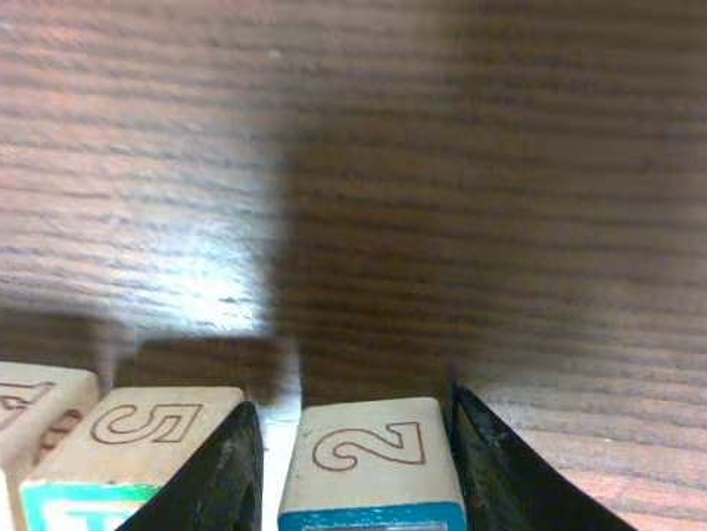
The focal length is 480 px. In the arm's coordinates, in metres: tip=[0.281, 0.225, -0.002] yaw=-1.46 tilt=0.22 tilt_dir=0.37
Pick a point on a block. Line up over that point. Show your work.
Block: pixel (370, 474)
Spot straight below the gripper: (340, 439)
Error right in the picture ≈ 0.005 m
Error up in the picture ≈ 0.002 m
Picture right, in the arm's axes = (cos(yaw), sin(yaw)) = (cos(-1.46), sin(-1.46)) = (0.111, -0.994)
Picture up, in the arm's axes = (-sin(yaw), cos(yaw)) = (0.994, 0.111)
Move = error right × picture right + error up × picture up = 0.005 × (0.111, -0.994) + 0.002 × (0.994, 0.111) = (0.003, -0.005) m
Goal = tip + move = (0.281, 0.225) + (0.003, -0.005) = (0.284, 0.220) m
Length of the move = √(0.003² + (-0.005)²) = 0.006 m
Lined up before the move (within 0.02 m)? 0.006 < 0.02, so yes
